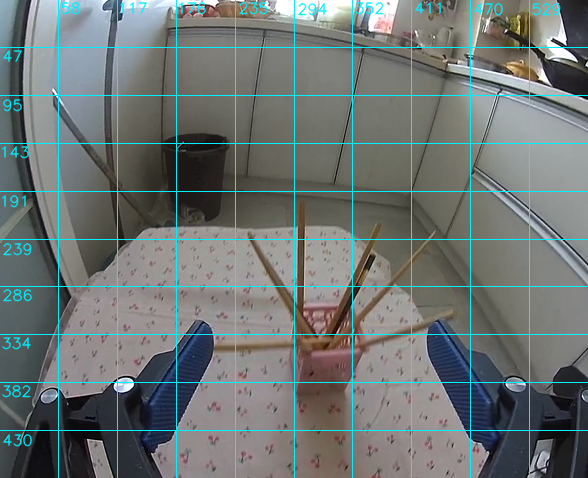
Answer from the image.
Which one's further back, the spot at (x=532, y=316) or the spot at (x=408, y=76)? Looks like the spot at (x=408, y=76).
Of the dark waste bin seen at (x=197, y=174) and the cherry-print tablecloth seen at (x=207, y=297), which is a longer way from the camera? The dark waste bin is the farther one.
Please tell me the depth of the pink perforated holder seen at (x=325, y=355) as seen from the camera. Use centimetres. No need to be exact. Looks like 30 centimeters.
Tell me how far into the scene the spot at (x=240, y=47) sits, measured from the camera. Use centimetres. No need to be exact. Estimated at 99 centimeters.
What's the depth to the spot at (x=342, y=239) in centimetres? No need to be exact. Close to 66 centimeters.
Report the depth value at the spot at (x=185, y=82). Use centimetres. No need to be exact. Around 104 centimeters.
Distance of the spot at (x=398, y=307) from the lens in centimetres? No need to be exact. I'd estimate 51 centimeters.
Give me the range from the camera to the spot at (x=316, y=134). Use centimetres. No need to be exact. About 122 centimeters from the camera.
